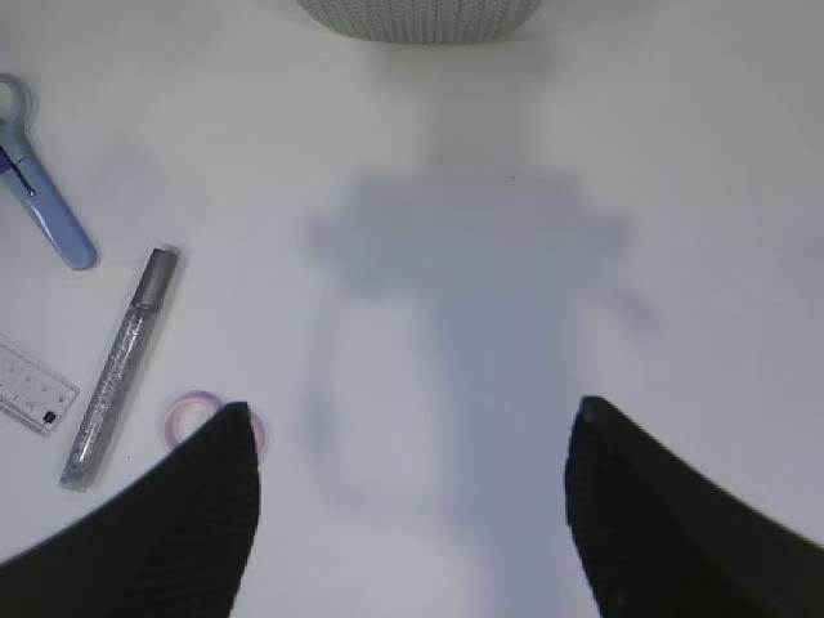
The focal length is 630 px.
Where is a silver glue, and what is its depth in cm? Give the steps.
Location: (119, 366)
Edges: (72, 489), (169, 249)
Apparent span = sqrt((169 - 72)^2 + (489 - 249)^2) = 259 px
Actual span: about 13.1 cm
Distance = focal length * actual span / apparent span = 630 * 13.1 / 259 = 31.9 cm
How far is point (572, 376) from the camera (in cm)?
33.1
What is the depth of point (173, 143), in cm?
35.0
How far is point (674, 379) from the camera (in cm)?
33.0
